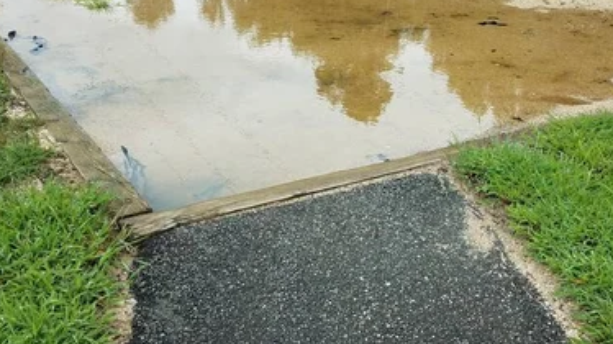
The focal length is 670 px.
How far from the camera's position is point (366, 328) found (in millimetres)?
2302

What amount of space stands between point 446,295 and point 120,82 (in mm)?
2983

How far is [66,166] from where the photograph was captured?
327 centimetres

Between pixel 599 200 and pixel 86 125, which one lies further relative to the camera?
pixel 86 125

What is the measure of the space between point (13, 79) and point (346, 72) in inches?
84.8

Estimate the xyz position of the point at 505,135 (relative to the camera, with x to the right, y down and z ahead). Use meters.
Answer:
(1.08, -0.20, 3.61)

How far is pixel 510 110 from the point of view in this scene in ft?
13.8

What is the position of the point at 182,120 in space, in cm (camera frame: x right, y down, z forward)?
(-75, -31, 410)

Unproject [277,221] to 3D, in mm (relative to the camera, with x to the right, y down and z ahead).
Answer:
(-122, 214, 2881)

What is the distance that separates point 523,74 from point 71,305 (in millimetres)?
3479

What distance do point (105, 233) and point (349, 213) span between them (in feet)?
3.34

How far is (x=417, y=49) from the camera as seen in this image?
16.9ft

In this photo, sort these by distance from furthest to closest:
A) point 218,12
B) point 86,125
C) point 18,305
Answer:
point 218,12
point 86,125
point 18,305

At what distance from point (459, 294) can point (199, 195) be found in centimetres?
148

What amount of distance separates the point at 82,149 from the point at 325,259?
4.89ft

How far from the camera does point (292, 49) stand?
16.9 ft

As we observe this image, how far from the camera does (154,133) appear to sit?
3952 millimetres

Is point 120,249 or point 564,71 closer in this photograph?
point 120,249

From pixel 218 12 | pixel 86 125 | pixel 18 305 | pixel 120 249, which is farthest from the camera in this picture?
pixel 218 12

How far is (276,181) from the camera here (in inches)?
137

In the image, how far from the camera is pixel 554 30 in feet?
17.9

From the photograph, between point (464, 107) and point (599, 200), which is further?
point (464, 107)

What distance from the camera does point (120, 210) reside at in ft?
9.53
